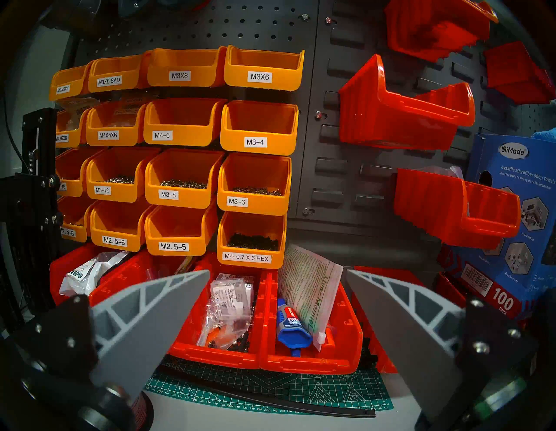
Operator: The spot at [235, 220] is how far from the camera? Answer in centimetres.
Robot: 33.4 centimetres.
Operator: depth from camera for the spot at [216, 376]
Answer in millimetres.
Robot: 283 millimetres.
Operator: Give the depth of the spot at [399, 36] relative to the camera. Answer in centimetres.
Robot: 24.3 centimetres.
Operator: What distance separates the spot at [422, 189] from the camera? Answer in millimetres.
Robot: 256 millimetres.
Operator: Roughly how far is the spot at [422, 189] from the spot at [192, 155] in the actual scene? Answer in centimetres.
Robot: 32.7 centimetres.
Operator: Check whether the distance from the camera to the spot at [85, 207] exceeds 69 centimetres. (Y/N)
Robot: N.
